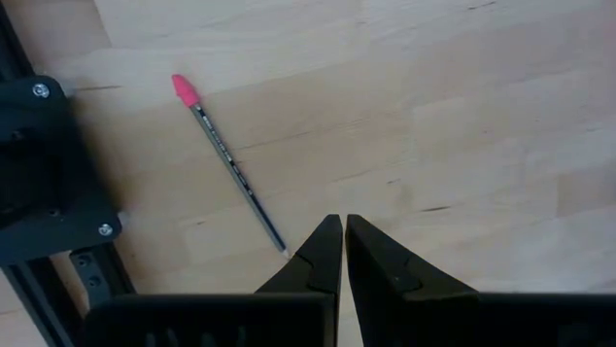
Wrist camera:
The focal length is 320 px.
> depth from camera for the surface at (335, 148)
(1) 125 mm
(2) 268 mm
2
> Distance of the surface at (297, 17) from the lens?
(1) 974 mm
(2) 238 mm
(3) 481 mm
2
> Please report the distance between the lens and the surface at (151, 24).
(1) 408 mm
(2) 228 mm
2
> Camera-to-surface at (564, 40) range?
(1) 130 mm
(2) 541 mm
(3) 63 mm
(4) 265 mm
4
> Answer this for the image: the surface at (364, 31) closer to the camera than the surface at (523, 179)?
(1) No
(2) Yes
2
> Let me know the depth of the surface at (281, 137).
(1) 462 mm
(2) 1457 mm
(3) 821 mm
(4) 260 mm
4
